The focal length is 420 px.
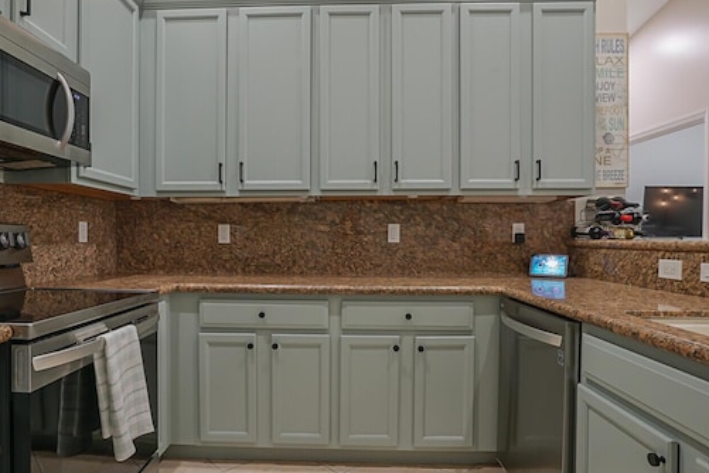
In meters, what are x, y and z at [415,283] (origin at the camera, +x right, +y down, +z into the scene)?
(0.30, 0.24, 2.19)

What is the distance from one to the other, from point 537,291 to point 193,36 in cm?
221

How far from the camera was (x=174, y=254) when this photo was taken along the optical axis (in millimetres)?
2592

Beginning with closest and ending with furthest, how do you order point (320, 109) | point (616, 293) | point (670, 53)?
point (616, 293), point (320, 109), point (670, 53)

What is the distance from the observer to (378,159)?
231 cm

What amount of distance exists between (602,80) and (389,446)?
244 cm

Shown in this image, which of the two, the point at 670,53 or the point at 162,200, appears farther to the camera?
the point at 670,53

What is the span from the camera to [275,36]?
227 cm

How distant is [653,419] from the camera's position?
1.11 metres

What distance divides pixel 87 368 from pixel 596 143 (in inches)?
111

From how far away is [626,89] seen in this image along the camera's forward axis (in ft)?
8.63

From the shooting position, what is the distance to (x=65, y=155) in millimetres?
1518

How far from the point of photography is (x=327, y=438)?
6.82ft

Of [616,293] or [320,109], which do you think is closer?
[616,293]

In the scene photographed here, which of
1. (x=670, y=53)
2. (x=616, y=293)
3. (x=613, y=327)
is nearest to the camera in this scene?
(x=613, y=327)

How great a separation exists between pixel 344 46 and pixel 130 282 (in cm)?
169

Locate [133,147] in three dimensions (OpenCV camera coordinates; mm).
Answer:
(-1202, -480, 2193)

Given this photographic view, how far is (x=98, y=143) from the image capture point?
1.87 metres

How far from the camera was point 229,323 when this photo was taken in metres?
2.06

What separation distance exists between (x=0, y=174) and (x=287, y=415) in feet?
5.46

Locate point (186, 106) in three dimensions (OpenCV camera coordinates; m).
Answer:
(-0.95, -0.73, 2.29)

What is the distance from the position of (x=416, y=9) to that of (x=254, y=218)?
152 centimetres

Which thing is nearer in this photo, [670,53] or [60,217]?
[60,217]
